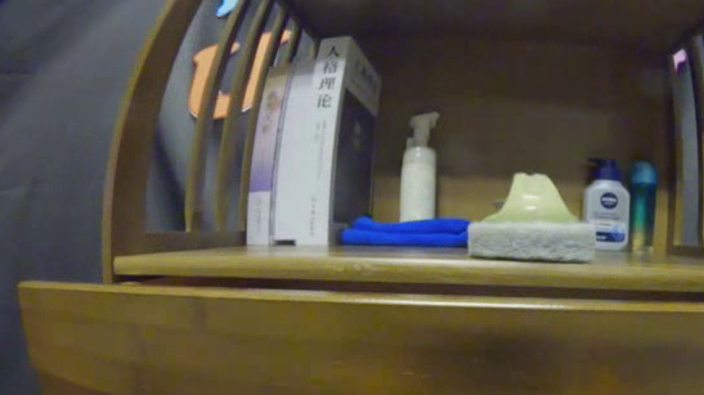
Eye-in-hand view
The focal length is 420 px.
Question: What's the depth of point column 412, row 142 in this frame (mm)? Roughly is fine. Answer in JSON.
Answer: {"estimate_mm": 549}

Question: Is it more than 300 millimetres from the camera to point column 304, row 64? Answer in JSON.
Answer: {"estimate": true}

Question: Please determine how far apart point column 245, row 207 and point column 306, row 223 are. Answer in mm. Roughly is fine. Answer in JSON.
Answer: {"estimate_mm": 84}

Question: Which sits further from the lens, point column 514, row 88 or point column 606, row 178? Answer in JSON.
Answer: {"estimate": "point column 514, row 88"}

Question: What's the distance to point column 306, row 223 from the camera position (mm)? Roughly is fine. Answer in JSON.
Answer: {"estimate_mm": 430}

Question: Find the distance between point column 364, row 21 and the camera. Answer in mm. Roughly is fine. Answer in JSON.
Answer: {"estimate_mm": 568}

